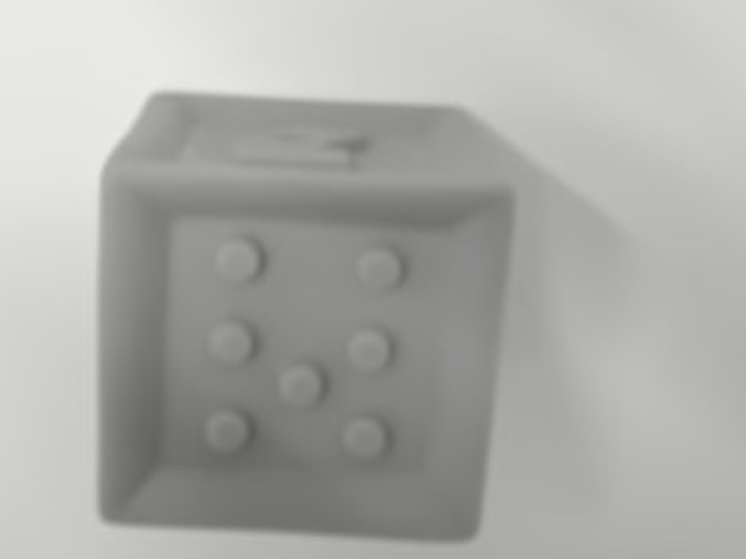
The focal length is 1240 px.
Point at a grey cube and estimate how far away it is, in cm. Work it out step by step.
Location: (304, 254)
Edge pixels: (101, 305), (499, 326)
Size in the image = √((499 − 101)² + (326 − 305)²) = 399 px
Real size ≈ 5.4 cm
Depth = focal length × real size / size in the image = 1240 × 5.4 / 399 = 16.8 cm
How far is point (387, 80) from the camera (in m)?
0.211
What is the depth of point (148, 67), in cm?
21.0
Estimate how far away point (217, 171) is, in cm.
16.6
